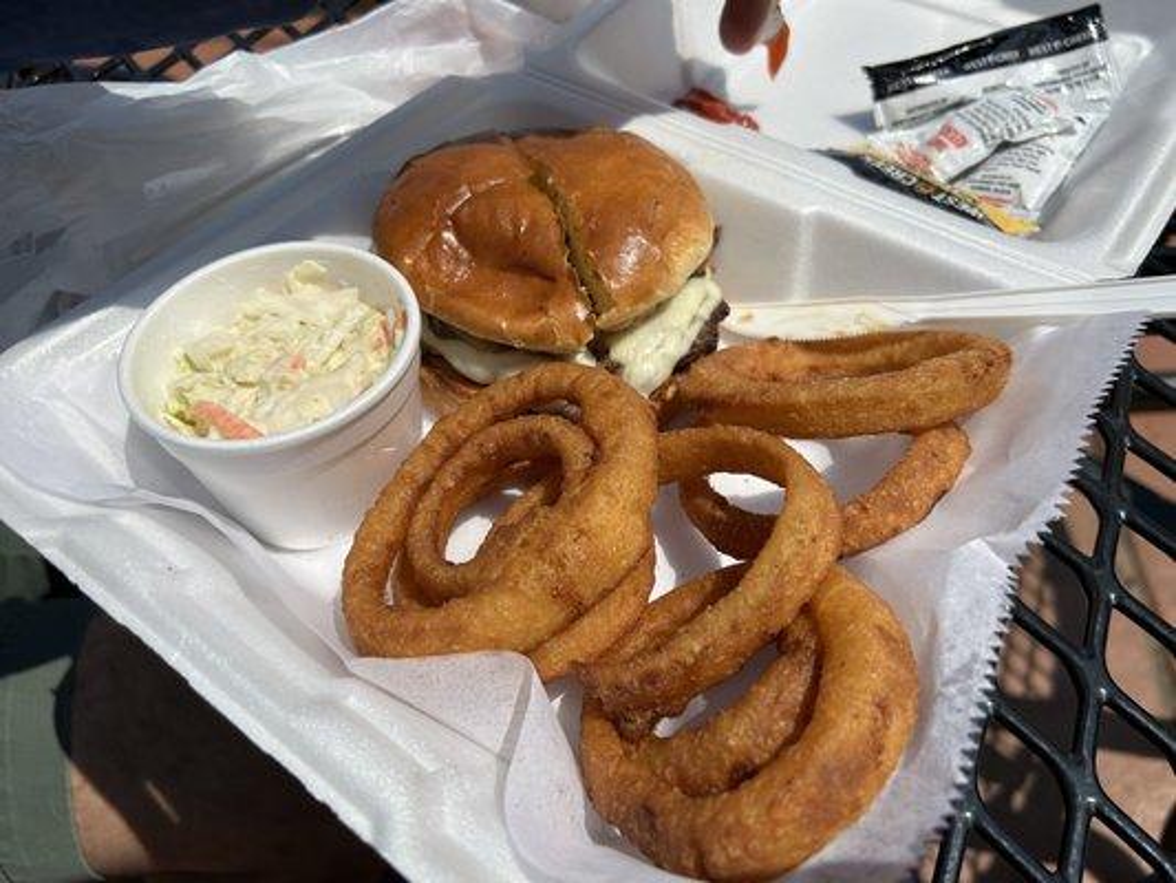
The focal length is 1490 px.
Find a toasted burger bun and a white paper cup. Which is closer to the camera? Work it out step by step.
Toasted burger bun: at (484, 248), depth ~ 46.5 cm
White paper cup: at (303, 458), depth ~ 41.3 cm
Depths: 41.3 < 46.5
Closer to the camera: white paper cup
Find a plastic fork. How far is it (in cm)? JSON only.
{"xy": [949, 307], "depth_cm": 45.2}
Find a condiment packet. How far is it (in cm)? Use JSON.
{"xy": [976, 131], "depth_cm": 53.0}
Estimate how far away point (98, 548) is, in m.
0.41
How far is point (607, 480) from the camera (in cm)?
38.6
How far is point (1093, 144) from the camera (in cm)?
52.7
